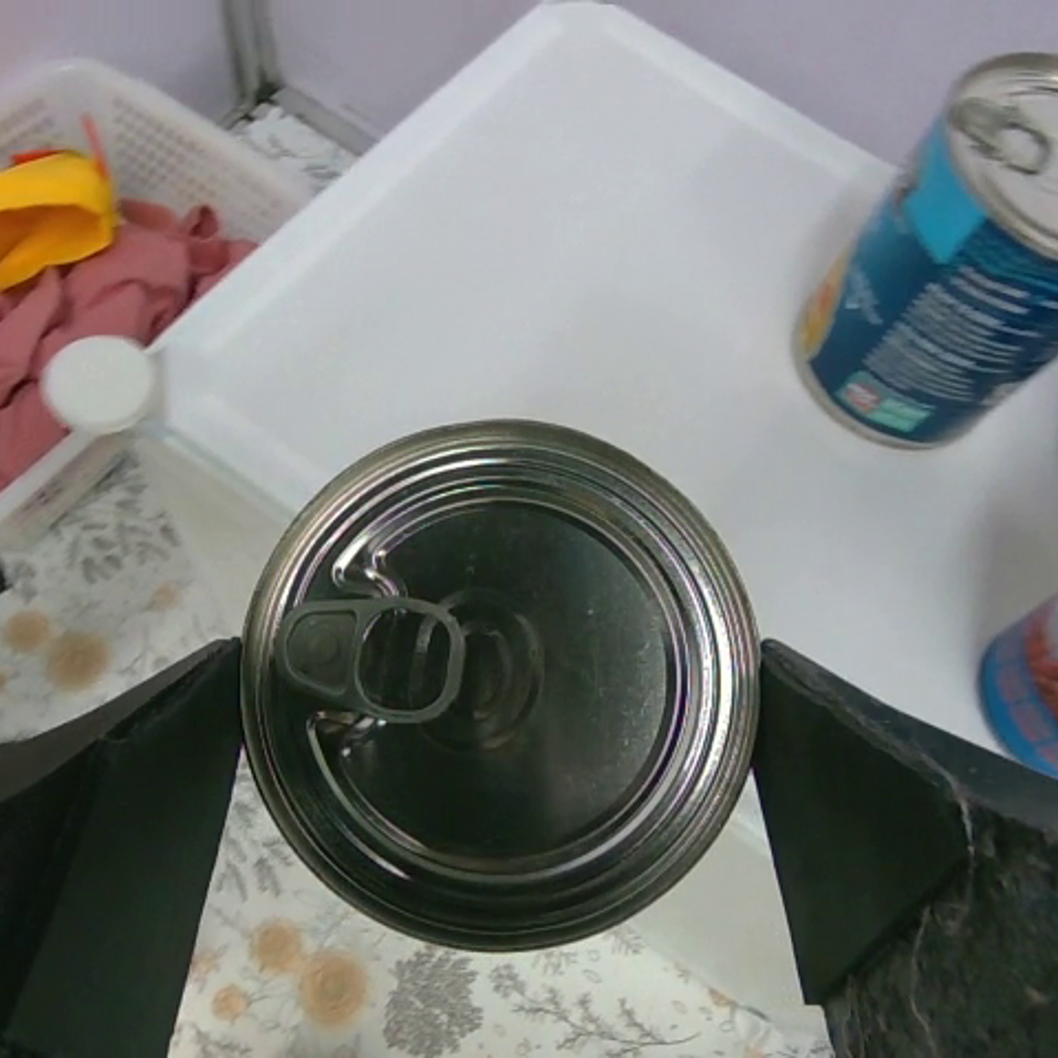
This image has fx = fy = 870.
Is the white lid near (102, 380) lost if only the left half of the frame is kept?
No
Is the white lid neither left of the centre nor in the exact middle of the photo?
No
